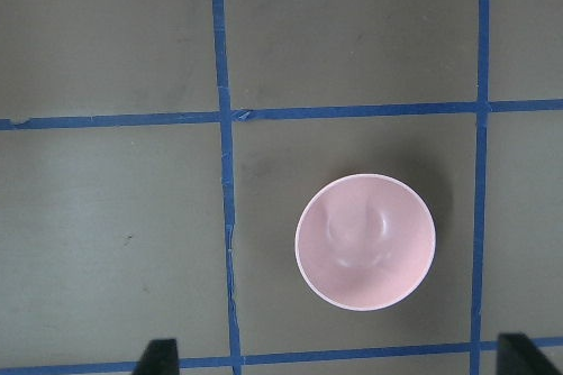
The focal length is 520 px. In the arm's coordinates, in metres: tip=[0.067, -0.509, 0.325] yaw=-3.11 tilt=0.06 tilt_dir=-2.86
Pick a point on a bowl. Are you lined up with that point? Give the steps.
Bowl: pixel (366, 231)
Spot straight below the gripper: (291, 192)
Offset right in the picture ≈ 0.070 m
Offset up in the picture ≈ -0.039 m
Picture right, in the arm's axes = (cos(yaw), sin(yaw)) = (cos(-3.11), sin(-3.11)) = (-1.000, -0.032)
Picture up, in the arm's axes = (-sin(yaw), cos(yaw)) = (0.032, -1.000)
Move = offset right × picture right + offset up × picture up = 0.070 × (-1.000, -0.032) + (-0.039) × (0.032, -1.000) = (-0.071, 0.037) m
New position = tip + move = (0.067, -0.509) + (-0.071, 0.037) = (-0.004, -0.472) m
Length of the move = √((-0.071)² + 0.037²) = 0.080 m
Lined up (within 0.02 m)? 0.080 ≥ 0.02, so no
